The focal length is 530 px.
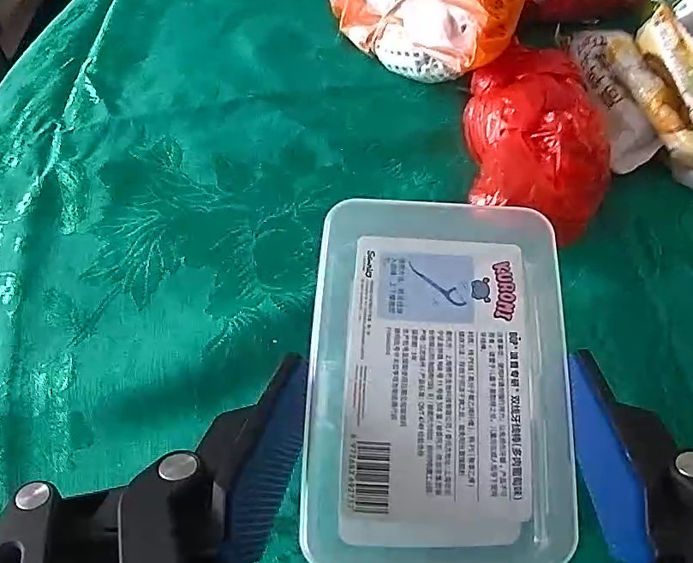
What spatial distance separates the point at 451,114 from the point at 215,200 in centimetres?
10.1

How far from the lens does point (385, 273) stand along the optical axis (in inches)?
4.77

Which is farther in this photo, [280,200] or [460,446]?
[280,200]

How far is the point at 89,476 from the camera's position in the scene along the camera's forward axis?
14.8 centimetres

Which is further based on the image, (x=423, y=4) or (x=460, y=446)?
(x=423, y=4)

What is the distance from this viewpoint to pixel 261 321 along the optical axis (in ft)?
0.554

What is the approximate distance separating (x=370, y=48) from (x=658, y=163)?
0.440 ft

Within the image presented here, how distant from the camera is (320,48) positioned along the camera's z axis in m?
0.232

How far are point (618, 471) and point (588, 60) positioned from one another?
17.9 centimetres

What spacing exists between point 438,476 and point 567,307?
0.085 m

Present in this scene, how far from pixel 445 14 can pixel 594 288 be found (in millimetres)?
111

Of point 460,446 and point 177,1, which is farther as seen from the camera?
point 177,1

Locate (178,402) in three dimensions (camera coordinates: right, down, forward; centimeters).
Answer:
(-5.4, 3.8, 15.8)

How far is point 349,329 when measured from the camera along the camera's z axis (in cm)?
11.6

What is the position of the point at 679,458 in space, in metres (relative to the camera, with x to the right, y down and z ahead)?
(0.052, 0.030, 0.068)

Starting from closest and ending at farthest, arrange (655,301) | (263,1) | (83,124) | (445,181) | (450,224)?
(450,224) < (655,301) < (445,181) < (83,124) < (263,1)

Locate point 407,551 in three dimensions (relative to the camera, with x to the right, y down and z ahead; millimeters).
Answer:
(10, 55, 97)

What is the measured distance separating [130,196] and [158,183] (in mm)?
13

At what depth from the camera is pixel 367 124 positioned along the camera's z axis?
206mm

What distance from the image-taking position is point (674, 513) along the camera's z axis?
6.1 cm

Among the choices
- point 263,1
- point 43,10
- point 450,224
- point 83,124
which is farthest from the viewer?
point 43,10

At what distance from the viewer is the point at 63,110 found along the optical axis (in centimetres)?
22.7

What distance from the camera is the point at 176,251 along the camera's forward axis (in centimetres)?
18.3
